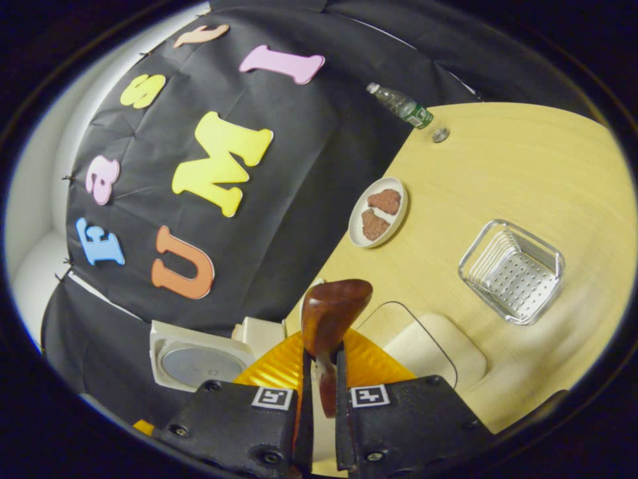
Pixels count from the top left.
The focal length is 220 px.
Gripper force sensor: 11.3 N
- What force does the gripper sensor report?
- 11.3 N
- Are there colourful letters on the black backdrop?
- Yes
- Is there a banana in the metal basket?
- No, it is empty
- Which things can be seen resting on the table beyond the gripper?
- A plastic bottle, a plate of brown food, a metal basket and a board
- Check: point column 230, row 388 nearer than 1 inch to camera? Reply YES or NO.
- NO.
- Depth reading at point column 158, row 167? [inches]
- 23.4 inches from the camera.
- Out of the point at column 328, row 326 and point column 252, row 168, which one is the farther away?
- Point column 252, row 168 is further.
